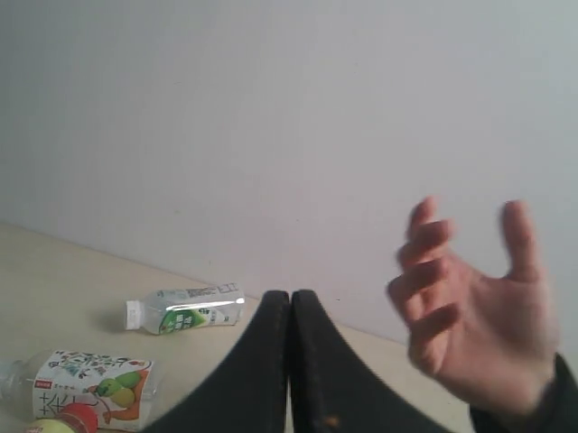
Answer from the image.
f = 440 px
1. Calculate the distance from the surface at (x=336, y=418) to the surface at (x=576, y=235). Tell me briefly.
My estimate is 66.8 centimetres.
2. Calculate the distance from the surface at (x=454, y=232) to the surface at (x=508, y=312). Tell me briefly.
My estimate is 41.5 centimetres.
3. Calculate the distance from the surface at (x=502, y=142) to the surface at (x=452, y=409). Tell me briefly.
My estimate is 36.4 centimetres.
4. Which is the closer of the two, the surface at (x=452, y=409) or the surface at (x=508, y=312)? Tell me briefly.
the surface at (x=508, y=312)
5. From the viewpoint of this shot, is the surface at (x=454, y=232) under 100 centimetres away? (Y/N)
Y.
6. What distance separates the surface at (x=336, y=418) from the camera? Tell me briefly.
It's roughly 6.4 centimetres from the lens.
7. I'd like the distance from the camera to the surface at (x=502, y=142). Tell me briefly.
Somewhere near 61.3 centimetres.
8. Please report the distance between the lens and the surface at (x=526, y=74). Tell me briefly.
The depth is 58.6 centimetres.
